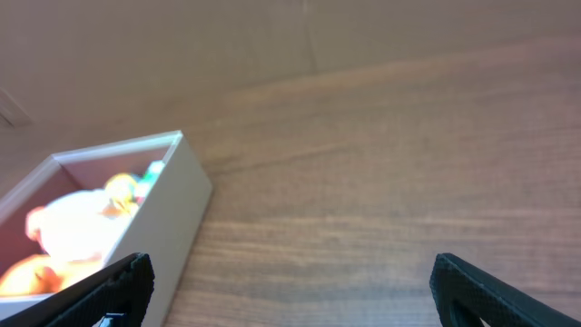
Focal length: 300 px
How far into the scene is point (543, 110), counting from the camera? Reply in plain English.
Along the camera's viewing axis, point (543, 110) is 34.9 centimetres out.

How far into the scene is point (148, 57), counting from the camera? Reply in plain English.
Along the camera's viewing axis, point (148, 57) is 63.6 centimetres out.

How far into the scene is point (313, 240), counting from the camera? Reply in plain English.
Along the camera's viewing axis, point (313, 240) is 29.1 centimetres out.

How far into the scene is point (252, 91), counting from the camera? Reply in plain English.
Along the camera's viewing axis, point (252, 91) is 61.1 centimetres out.

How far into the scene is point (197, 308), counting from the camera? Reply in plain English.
Along the camera's viewing axis, point (197, 308) is 26.5 centimetres out.

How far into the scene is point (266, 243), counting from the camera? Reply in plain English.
Along the camera's viewing axis, point (266, 243) is 30.1 centimetres out.

